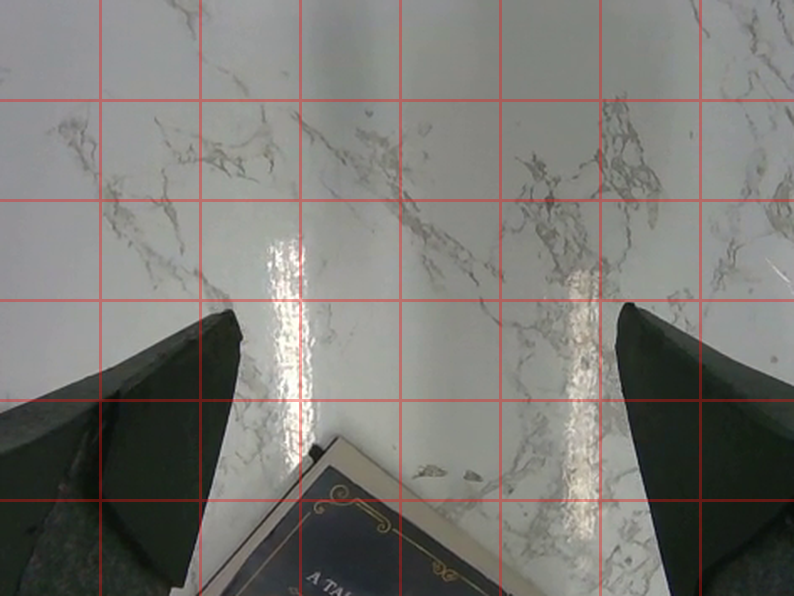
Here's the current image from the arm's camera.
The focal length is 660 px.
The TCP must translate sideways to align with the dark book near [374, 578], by 2.4 centimeters left.
